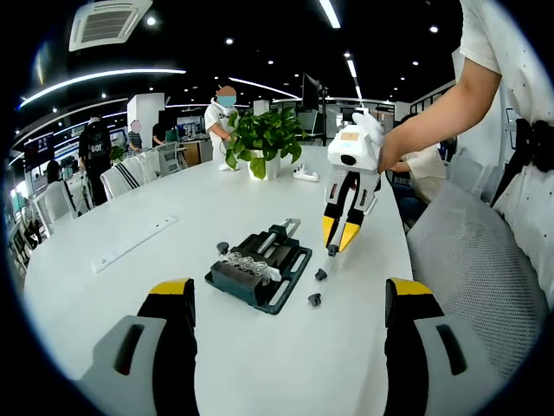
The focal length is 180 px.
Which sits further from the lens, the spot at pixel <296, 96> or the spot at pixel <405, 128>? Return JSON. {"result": "spot at pixel <296, 96>"}
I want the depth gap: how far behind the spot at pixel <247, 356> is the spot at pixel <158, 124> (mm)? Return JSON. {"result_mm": 2765}
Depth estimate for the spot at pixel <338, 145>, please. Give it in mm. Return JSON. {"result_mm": 232}
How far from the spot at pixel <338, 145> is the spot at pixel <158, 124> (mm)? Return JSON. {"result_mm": 4185}
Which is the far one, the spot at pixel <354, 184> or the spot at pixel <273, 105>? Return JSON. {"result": "spot at pixel <273, 105>"}
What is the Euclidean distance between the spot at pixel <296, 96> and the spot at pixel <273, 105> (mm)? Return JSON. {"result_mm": 808}
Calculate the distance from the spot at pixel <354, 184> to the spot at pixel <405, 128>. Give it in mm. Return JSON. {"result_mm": 152}
